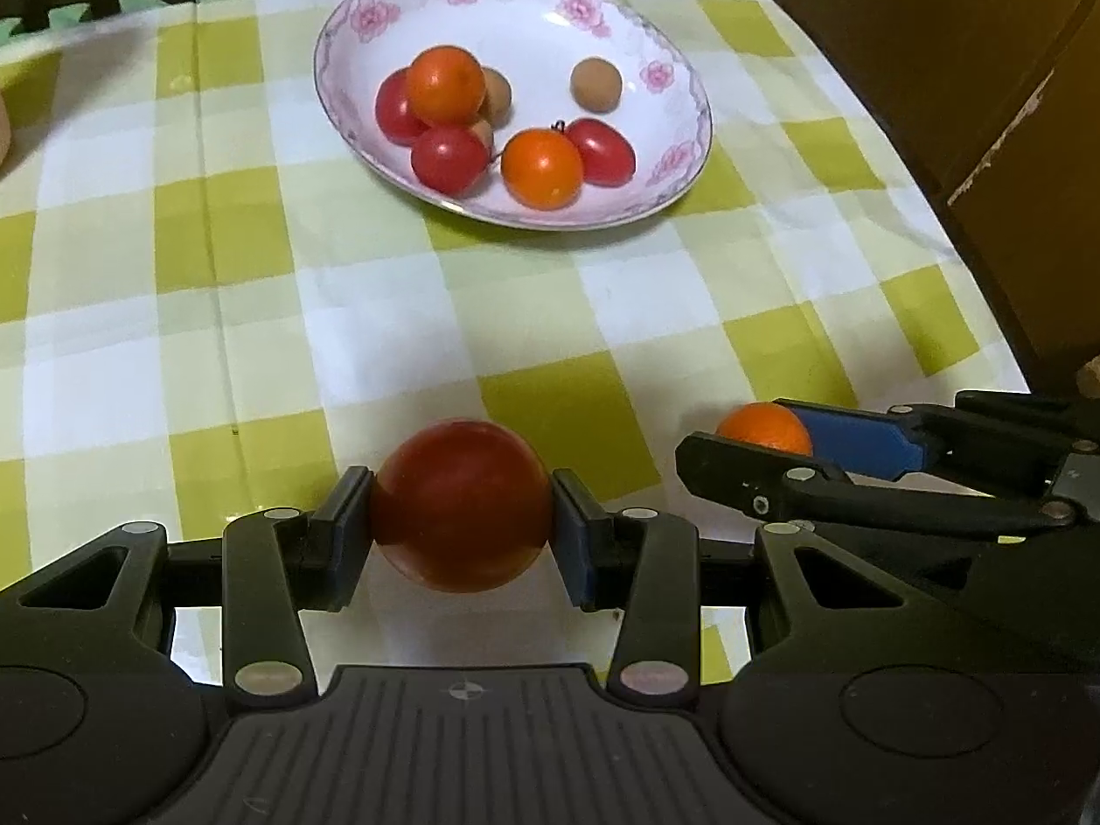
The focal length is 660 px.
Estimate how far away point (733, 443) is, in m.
0.17
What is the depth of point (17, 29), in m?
0.29
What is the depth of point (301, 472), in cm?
20.9
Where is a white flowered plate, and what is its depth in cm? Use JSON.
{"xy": [642, 32], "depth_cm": 30.7}
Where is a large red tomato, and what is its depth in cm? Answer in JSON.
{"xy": [462, 499], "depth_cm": 12.9}
